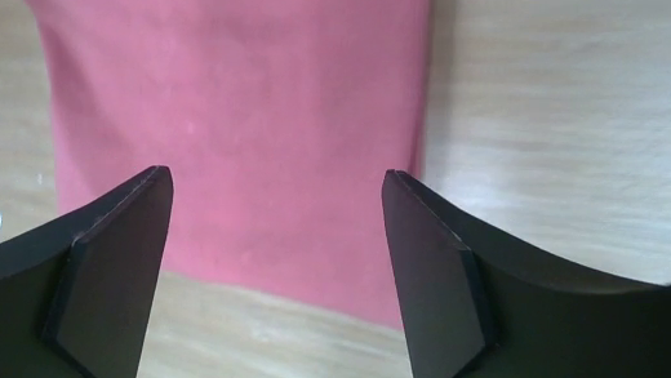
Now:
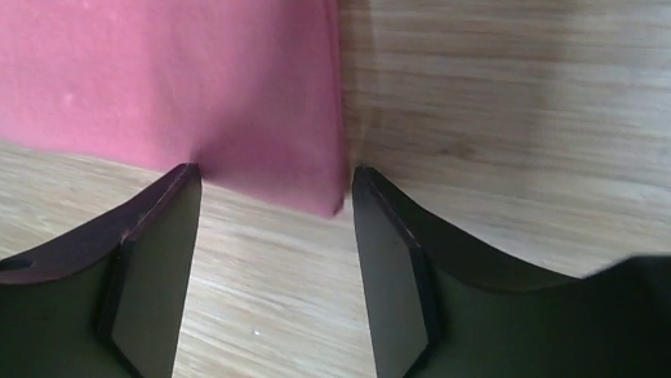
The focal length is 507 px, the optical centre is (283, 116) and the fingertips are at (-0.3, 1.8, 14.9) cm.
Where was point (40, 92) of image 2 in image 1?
[229, 248]
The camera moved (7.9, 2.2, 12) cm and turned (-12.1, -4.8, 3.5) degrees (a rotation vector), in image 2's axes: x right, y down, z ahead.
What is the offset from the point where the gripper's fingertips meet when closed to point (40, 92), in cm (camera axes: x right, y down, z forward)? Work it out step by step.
Same point in image 1: (229, 248)
Lens distortion: small
With the camera's turn undone = (229, 248) rotated by (12.1, 4.8, -3.5) degrees = (277, 139)
Shift in x = 277 - 40 = 237 px
Pixels from centre = 277 - 283 = -6 px
Depth = (focal length * move right - pixels from centre * move ahead) / shift = (507 * 7.9 - (-6) * 12) / 237 = (4005.3 - (-72)) / 237 = 4077.3 / 237 = 17.2 cm
Right of the camera = (x - centre x) * depth / focal length = (40 - 283) * 17.2 / 507 = -8.2 cm
Down from the camera = (y - centre y) * depth / focal length = (92 - 116) * 17.2 / 507 = -0.8 cm
From the fingertips = (right, down, depth) - fingertips = (-8.2, -0.8, 17.2) - (-0.3, 1.8, 14.9) = (-7.9, -2.6, 2.3) cm
Is that point where the fingertips would close? no
